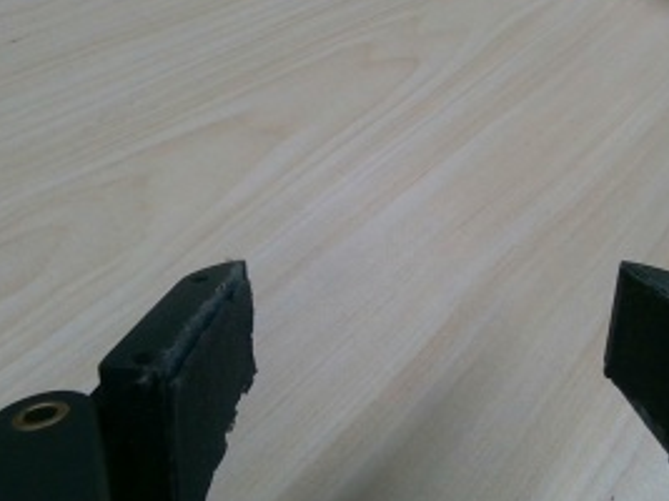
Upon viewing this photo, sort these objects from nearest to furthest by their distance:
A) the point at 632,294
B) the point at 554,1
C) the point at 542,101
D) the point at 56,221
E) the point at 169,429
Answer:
the point at 169,429 < the point at 632,294 < the point at 56,221 < the point at 542,101 < the point at 554,1

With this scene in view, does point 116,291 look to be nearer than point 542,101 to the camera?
Yes

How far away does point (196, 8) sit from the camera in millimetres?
255

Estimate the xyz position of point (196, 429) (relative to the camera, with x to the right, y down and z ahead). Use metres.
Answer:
(-0.018, 0.024, 0.074)

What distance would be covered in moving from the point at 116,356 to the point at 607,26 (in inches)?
12.27

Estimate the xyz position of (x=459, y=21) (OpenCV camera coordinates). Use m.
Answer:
(0.064, -0.116, 0.273)

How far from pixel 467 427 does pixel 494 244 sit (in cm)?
6.9

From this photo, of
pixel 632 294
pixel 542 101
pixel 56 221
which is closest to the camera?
pixel 632 294

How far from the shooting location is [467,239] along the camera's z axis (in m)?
0.19

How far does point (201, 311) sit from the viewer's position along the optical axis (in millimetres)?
81

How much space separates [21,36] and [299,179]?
13.1cm

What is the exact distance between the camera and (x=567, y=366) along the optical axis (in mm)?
164

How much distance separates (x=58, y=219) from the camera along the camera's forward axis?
18.1cm

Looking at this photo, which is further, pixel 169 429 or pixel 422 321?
pixel 422 321

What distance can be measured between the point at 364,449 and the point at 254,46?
0.584ft

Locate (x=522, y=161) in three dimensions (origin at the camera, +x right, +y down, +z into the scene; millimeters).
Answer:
(77, -36, 217)

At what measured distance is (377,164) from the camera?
0.685ft

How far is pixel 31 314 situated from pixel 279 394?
74 millimetres

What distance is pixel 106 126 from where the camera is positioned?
20.7 centimetres

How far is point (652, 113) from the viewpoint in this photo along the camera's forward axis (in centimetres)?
24.5

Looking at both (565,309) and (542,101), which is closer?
(565,309)

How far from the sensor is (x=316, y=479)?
0.14 metres

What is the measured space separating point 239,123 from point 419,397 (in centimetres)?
12.4
